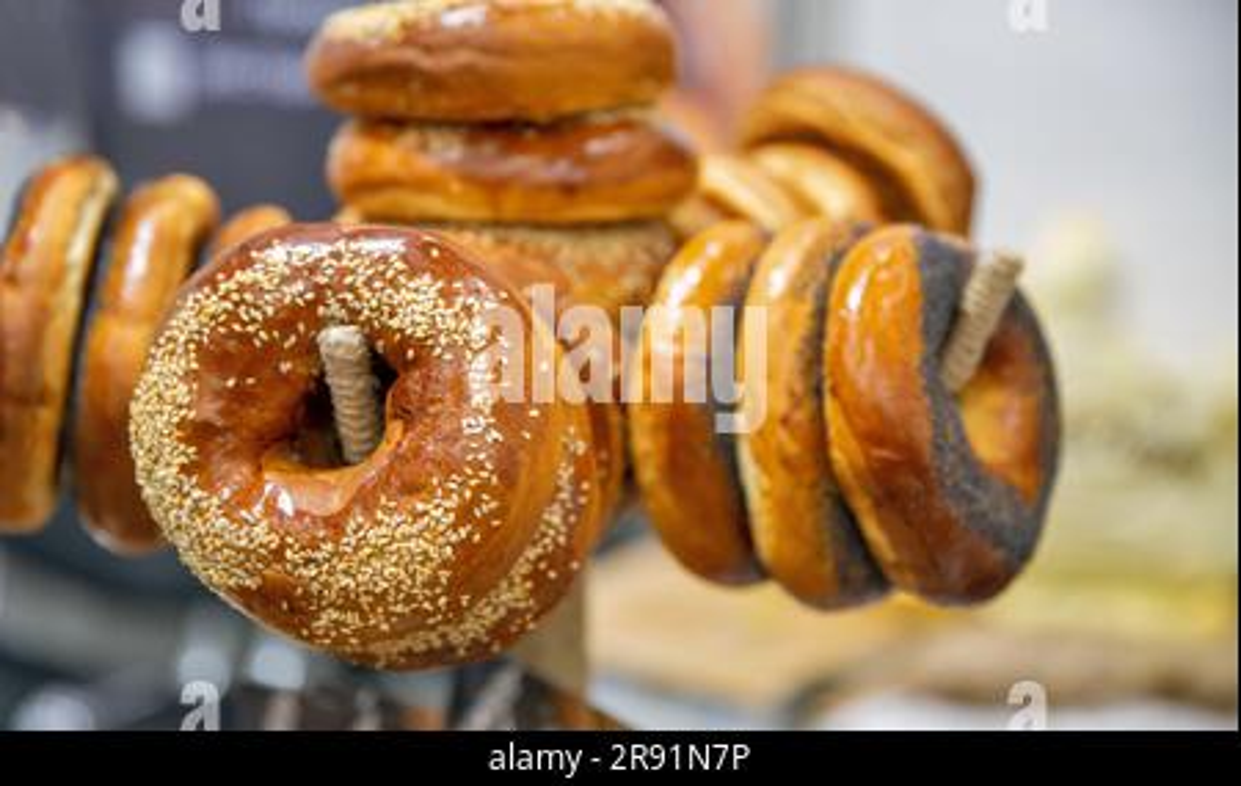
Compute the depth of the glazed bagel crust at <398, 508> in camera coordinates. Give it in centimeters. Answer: 48.8
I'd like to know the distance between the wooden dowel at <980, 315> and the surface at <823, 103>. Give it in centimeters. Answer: 15.7
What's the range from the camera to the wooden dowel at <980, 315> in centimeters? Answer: 55.0
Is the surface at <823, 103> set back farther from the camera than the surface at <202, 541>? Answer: Yes.
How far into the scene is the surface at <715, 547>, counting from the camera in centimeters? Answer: 56.2
